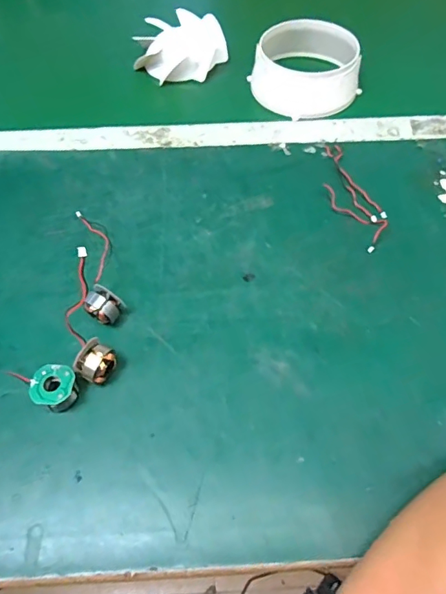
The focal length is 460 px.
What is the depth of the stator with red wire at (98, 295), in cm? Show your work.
Opposite edges: (81, 213), (109, 326)
Actual size: about 10.0 cm
Size in the image = sqrt((109 - 81)^2 + (326 - 213)^2) = 116 px
Distance = focal length * actual size / size in the image = 460 * 10.0 / 116 = 39.7 cm
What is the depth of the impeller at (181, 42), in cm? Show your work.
Opposite edges: (132, 39), (225, 39)
Actual size: about 11.6 cm
Size in the image = 225 - 132 = 93 px
Distance = focal length * actual size / size in the image = 460 * 11.6 / 93 = 57.4 cm
